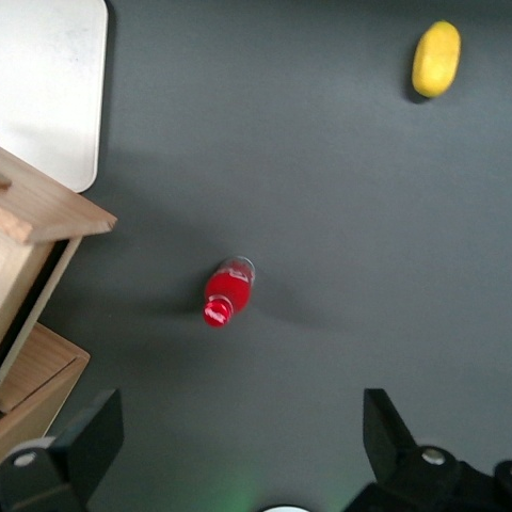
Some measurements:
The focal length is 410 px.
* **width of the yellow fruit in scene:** 0.05 m
